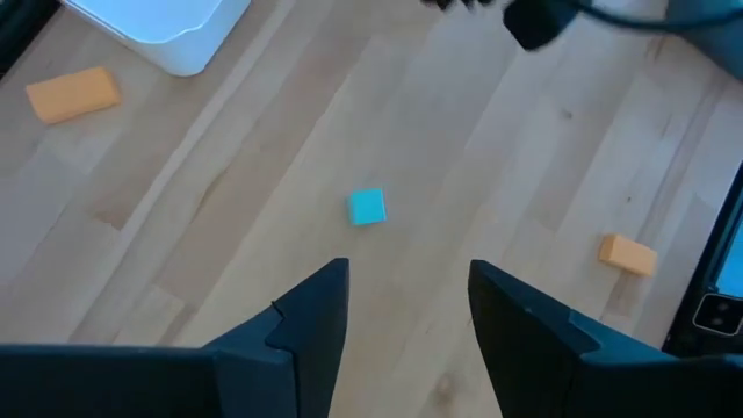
Would a gripper entering from the left border of the photo reach the block at (x=78, y=93) sooner than one entering from the right border?
=> yes
Sweeping your eyes right to left across the picture, which one do you see second, the teal cube at (x=367, y=213) or the block at (x=78, y=93)?
=> the block
